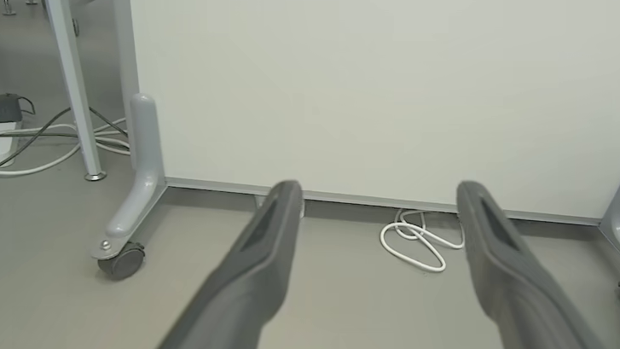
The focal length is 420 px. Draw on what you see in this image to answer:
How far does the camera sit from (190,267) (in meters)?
0.769

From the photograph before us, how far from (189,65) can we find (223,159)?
183mm

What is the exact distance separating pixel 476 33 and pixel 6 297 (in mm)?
833

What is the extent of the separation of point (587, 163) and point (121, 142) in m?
1.054

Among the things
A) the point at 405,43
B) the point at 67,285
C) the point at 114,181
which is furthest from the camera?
the point at 114,181

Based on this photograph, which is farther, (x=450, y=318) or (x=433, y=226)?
(x=433, y=226)

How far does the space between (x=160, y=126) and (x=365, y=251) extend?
0.438 m

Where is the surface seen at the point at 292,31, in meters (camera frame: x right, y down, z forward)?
(-0.026, -0.230, 0.679)

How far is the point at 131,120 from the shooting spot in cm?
79.3

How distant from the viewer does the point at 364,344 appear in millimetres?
644

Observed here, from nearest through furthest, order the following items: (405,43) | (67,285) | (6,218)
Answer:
(405,43) < (67,285) < (6,218)

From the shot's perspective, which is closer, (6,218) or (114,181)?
(6,218)

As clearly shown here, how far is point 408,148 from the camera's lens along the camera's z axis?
2.520 feet

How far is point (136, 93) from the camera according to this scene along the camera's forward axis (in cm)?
77.1

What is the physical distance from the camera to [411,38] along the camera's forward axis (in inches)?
25.93

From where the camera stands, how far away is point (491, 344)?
64.1 centimetres

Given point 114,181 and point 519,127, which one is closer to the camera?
point 519,127

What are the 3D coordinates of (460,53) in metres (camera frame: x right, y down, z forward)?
(0.251, -0.204, 0.660)

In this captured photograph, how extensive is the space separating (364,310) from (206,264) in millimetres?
287

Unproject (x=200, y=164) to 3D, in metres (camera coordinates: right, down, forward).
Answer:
(-0.199, -0.020, 0.837)

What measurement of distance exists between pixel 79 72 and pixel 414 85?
66.4 centimetres

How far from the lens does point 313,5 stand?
65.2cm

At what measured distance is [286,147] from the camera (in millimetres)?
795
